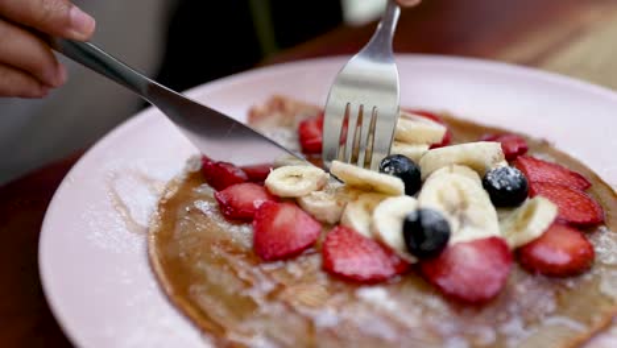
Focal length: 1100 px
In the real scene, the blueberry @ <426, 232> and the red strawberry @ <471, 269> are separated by 1.8 centimetres, point to point.
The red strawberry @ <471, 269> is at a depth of 34.2 centimetres.
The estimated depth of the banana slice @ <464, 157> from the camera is 38.7 centimetres.
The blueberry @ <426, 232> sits 34.5 centimetres from the camera.
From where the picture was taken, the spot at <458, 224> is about 36.2 centimetres away.
